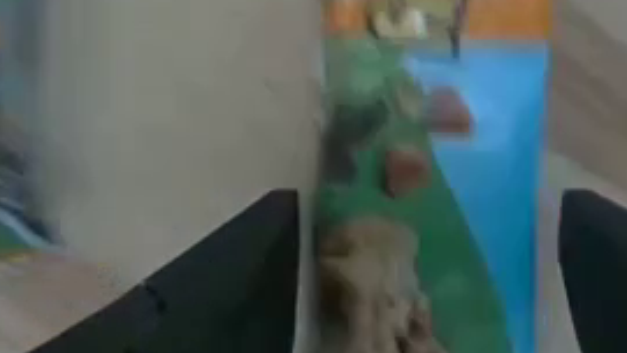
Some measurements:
If you stretched a string from the spot at pixel (254,84) straight to the spot at pixel (91,80), how long would it be? Tell me briefly. Answer: Just about 24 mm.
distance from camera to the spot at pixel (498,68)? Tell me briefly. Answer: Close to 94 mm.
For this image, determine the depth of the spot at pixel (91,80). Tell me briefly. Answer: Maybe 111 mm.
From the camera, how far is the spot at pixel (254,84)? Tell me briefly. Answer: 111 mm from the camera.
camera to the spot at pixel (553,251) distance pls
Tell me briefly. Answer: The depth is 116 mm.
The spot at pixel (593,84) is how far from the camera? Tell me briefly. Answer: The depth is 110 mm.
Please tell me the depth of the spot at pixel (523,75) as seen from the camera. Tell me briefly. Answer: It's about 94 mm away.
